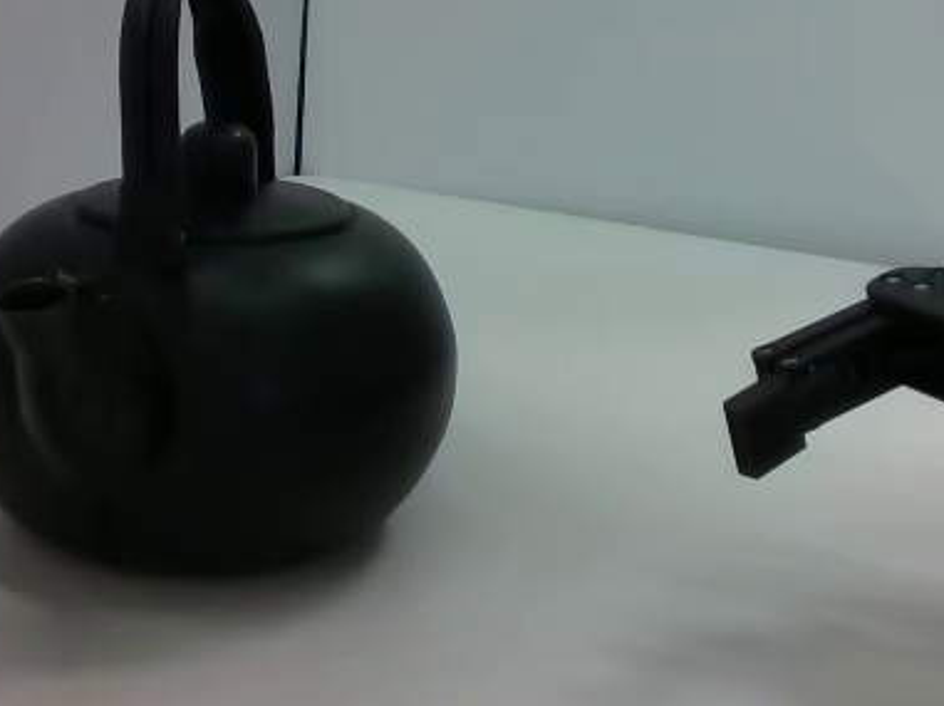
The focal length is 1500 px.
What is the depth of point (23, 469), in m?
0.367
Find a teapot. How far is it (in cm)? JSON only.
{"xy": [204, 353], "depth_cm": 35.0}
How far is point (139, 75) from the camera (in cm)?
35.5
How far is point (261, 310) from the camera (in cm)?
35.7
